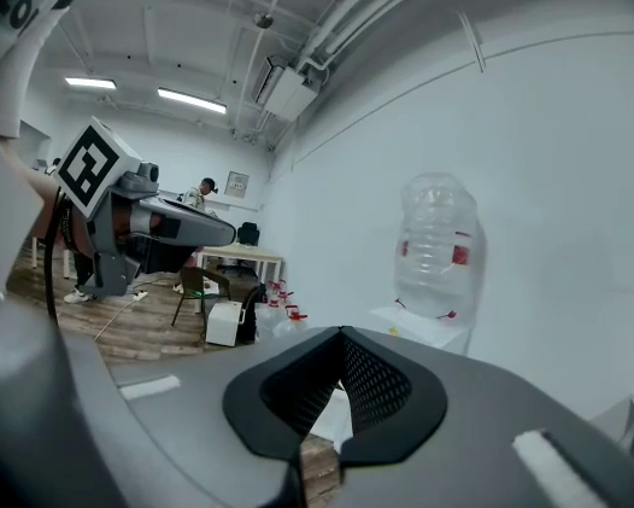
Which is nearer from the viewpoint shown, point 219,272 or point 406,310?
point 406,310

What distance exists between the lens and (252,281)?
131.84 inches

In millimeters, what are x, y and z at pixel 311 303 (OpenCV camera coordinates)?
(-52, 430, 1567)

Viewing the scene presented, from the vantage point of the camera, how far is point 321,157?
5.989 ft

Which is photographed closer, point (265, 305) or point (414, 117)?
point (414, 117)

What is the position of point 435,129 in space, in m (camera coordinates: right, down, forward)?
(0.598, -0.644, 0.686)

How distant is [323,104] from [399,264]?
2617 millimetres

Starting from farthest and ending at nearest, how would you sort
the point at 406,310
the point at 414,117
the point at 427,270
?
the point at 414,117 > the point at 406,310 > the point at 427,270

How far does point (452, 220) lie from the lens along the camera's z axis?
0.453 metres

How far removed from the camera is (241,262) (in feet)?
13.001

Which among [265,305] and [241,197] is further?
[241,197]

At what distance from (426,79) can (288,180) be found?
2279mm

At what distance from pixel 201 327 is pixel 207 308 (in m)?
0.241

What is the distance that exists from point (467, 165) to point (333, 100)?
2069mm

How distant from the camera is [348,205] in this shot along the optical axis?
4.175ft

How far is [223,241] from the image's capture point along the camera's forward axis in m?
0.188

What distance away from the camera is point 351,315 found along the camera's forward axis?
1107 mm

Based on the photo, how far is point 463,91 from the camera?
51.9cm

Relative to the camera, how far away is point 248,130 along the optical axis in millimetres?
3407

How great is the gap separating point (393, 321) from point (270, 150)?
4.658 meters

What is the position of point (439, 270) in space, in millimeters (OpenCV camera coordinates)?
(368, 57, 474)

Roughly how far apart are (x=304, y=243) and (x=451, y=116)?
5.207 ft

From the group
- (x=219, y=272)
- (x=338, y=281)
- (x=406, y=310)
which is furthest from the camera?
(x=219, y=272)
